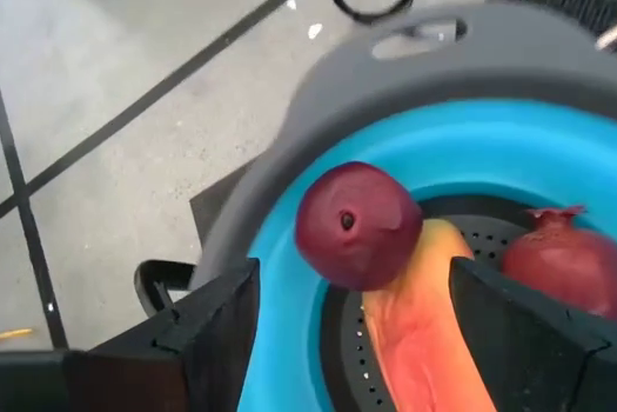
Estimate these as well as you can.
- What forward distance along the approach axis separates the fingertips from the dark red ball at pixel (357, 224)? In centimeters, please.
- 1.6 cm
